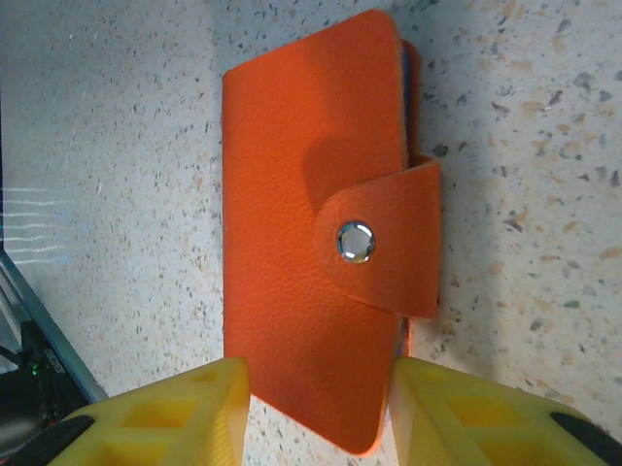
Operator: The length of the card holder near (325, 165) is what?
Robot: 10.1 cm, roughly.
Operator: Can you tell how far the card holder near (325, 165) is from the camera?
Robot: Somewhere near 9.6 cm.
